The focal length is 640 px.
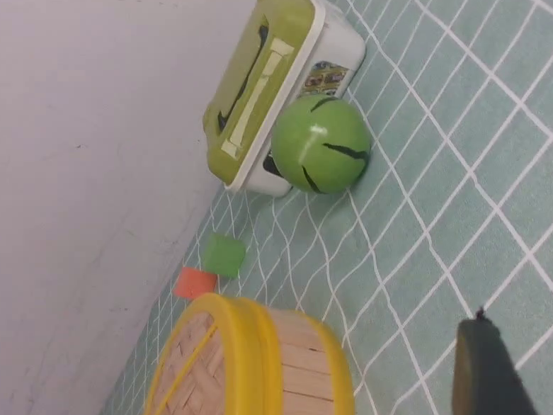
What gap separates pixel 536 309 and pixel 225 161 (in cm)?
36.4

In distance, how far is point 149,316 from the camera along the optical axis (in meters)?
0.992

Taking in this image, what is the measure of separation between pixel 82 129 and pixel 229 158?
30.1 centimetres

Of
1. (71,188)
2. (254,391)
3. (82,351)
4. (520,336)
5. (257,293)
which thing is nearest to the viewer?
(520,336)

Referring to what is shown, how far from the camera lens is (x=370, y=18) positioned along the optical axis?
583 millimetres

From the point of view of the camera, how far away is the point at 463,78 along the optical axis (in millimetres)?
416

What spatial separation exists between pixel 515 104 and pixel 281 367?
215 mm

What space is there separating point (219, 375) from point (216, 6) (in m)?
0.506

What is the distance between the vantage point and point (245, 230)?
721 millimetres

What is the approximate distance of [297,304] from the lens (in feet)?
1.769

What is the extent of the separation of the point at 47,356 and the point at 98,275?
0.165m

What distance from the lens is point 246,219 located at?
0.728m

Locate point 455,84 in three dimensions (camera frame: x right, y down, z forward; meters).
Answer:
(0.119, -0.081, 0.421)

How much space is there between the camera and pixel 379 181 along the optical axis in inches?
18.71

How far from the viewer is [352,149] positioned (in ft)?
1.557

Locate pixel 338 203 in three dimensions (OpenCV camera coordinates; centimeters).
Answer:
(5.1, -0.3, 52.7)

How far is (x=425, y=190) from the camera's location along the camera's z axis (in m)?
0.415

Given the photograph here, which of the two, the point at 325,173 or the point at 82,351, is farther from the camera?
the point at 82,351

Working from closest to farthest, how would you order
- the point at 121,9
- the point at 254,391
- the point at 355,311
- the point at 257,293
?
1. the point at 254,391
2. the point at 355,311
3. the point at 257,293
4. the point at 121,9

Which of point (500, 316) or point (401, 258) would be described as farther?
point (401, 258)

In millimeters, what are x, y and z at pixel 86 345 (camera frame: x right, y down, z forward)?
(-291, 212, 1002)

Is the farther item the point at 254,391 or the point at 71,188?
the point at 71,188

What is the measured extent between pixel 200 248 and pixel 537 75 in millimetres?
594
